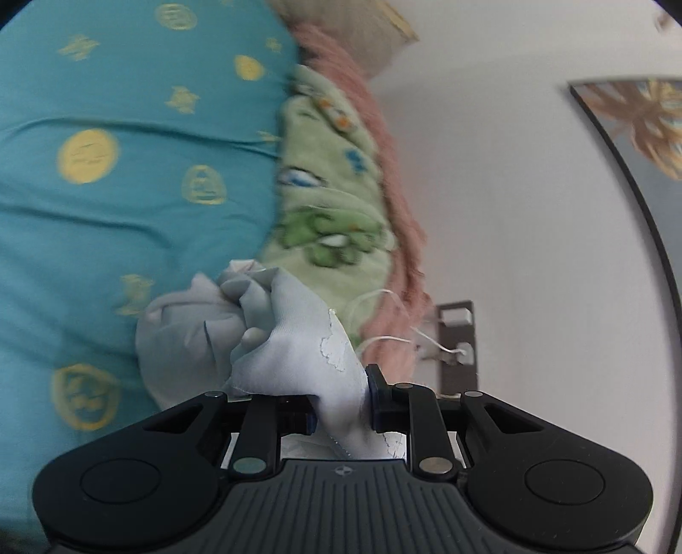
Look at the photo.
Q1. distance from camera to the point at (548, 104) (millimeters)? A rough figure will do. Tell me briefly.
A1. Roughly 712 mm from the viewpoint.

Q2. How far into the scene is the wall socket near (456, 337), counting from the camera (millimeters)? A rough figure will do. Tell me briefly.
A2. Estimated at 659 mm.

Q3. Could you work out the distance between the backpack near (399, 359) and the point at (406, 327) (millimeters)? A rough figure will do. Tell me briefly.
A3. This image doesn't seem to have a backpack in it.

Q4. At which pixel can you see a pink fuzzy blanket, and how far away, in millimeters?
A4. (384, 141), 704 mm

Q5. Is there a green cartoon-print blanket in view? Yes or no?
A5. yes

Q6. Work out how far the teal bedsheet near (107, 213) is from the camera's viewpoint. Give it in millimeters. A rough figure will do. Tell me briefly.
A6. Estimated at 255 mm.

